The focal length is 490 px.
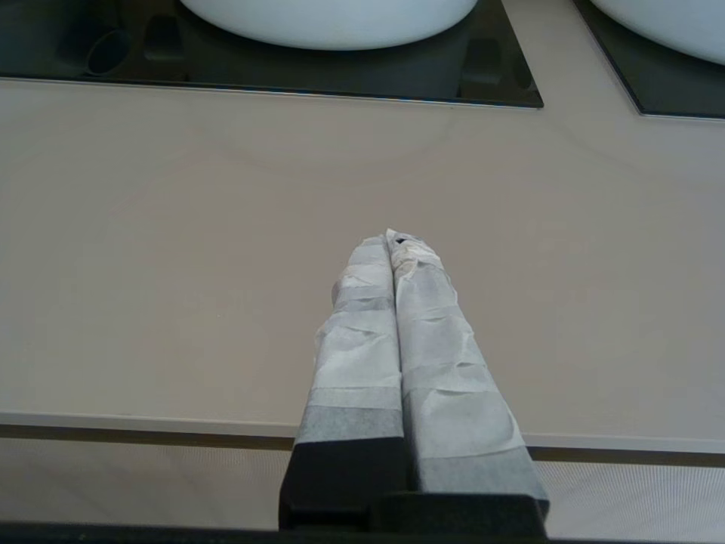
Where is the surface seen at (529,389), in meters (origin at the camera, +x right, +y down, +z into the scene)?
(0.076, 0.054, 0.224)

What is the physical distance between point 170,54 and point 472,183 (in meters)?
0.261

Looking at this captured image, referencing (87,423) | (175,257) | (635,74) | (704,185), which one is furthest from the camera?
(635,74)

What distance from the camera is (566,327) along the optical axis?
0.246 metres

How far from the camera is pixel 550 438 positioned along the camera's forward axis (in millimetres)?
210

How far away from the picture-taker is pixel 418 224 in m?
0.283

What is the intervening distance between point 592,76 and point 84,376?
1.338ft

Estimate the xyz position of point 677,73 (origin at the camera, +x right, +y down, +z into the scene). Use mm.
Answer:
(252, -159, 391)

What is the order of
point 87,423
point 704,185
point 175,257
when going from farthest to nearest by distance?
point 704,185 > point 175,257 > point 87,423

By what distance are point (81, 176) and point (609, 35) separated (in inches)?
17.19

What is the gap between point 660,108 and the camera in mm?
363

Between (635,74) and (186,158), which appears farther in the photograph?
(635,74)

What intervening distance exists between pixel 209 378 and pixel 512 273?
0.165m

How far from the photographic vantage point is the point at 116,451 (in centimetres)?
20.3

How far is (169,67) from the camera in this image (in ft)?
1.206

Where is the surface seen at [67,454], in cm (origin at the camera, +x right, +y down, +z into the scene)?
(-12.7, 7.8, 20.3)

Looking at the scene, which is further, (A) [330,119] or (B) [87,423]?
(A) [330,119]

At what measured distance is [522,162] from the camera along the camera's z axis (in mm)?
322

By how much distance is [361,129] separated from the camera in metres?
0.333

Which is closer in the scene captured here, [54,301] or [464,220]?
[54,301]

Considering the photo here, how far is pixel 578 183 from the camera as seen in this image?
12.26 inches

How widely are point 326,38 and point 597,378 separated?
31.2 cm

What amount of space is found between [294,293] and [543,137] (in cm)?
21.1
